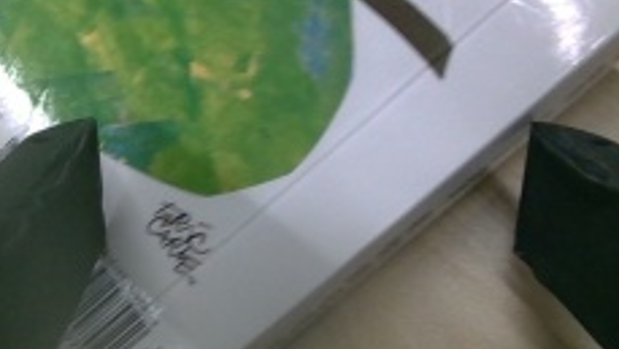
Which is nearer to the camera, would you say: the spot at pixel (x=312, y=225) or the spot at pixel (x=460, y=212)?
When the spot at pixel (x=312, y=225) and the spot at pixel (x=460, y=212) are compared by distance to the camera, the closer is the spot at pixel (x=312, y=225).
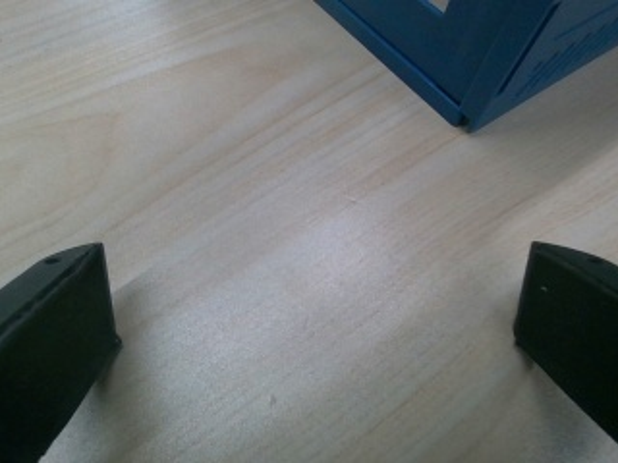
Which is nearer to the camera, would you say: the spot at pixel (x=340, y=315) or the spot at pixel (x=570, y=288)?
When the spot at pixel (x=340, y=315) and the spot at pixel (x=570, y=288) are compared by distance to the camera, the closer is the spot at pixel (x=570, y=288).
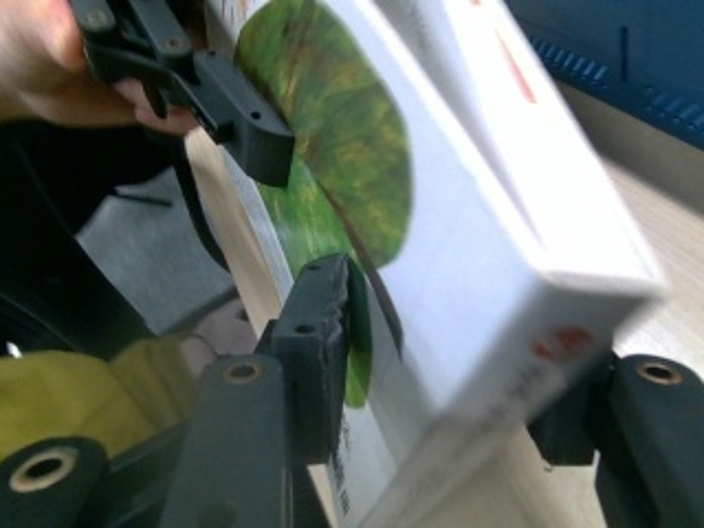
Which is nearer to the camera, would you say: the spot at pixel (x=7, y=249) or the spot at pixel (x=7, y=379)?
When the spot at pixel (x=7, y=249) and the spot at pixel (x=7, y=379) are compared by distance to the camera, the closer is the spot at pixel (x=7, y=379).
